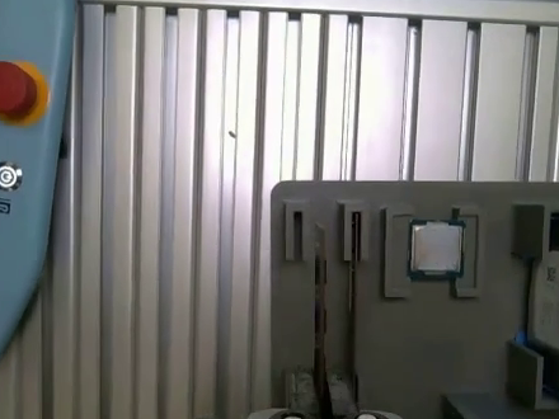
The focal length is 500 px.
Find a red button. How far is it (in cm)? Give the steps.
Position in the image: (5, 86)
Edge pixels: (6, 62), (6, 116)
Apparent size = 116 - 62 = 54 px
Real size ≈ 2.9 cm
Distance = focal length · real size / apparent size = 500 · 2.9 / 54 = 26.9 cm
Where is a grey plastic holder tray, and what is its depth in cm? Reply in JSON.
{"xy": [431, 338], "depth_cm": 33.5}
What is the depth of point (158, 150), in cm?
32.9
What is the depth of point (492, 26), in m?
0.326
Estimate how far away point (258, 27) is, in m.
0.324
